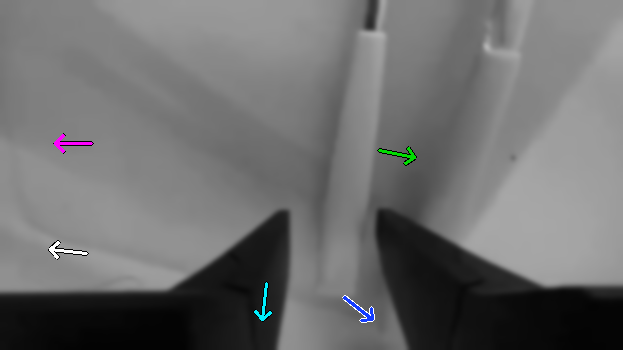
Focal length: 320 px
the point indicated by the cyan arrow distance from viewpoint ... 6.8cm
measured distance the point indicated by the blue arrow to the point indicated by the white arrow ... 14.2cm
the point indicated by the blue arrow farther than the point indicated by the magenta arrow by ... 3.1cm
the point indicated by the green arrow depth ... 10.4cm
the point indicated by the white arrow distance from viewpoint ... 13.3cm
